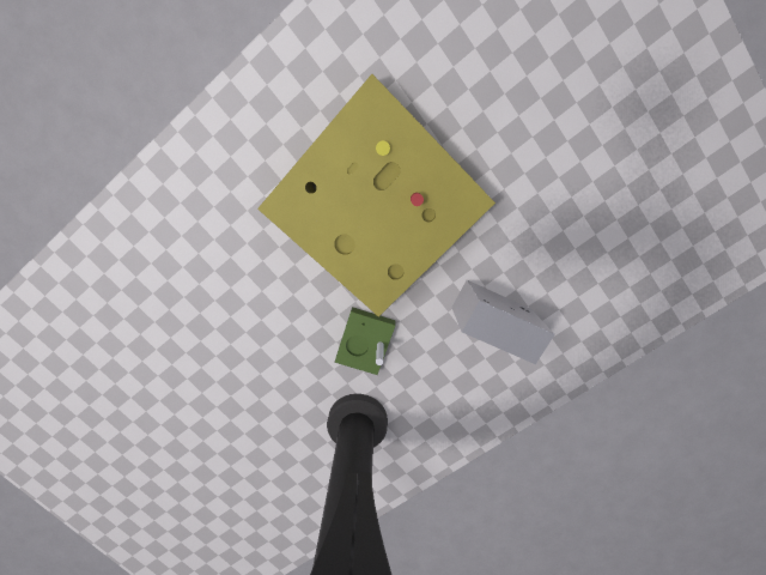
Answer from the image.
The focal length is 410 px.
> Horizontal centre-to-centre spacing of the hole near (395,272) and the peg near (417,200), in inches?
3.6 inches
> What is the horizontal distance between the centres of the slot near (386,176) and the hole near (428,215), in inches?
2.6 inches
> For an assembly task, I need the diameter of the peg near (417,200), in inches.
0.6 inches
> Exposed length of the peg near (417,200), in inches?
0.6 inches
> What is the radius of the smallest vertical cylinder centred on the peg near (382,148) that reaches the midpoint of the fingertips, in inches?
4.8 inches
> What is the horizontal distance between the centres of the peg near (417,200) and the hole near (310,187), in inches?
4.8 inches
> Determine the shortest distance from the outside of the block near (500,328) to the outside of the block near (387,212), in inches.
2.4 inches
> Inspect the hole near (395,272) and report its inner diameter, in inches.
0.8 inches
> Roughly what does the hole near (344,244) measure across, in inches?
1.0 inches
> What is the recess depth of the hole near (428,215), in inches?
0.3 inches
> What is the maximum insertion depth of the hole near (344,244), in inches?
0.3 inches
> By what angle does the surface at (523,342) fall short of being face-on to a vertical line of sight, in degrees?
0 deg
